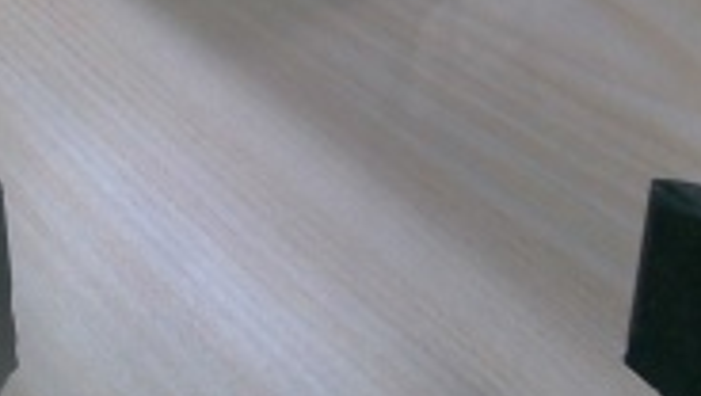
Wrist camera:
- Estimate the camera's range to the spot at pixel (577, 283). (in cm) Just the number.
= 14.7
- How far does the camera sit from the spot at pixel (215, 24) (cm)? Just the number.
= 17.6
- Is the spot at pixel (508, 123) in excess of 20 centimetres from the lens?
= No
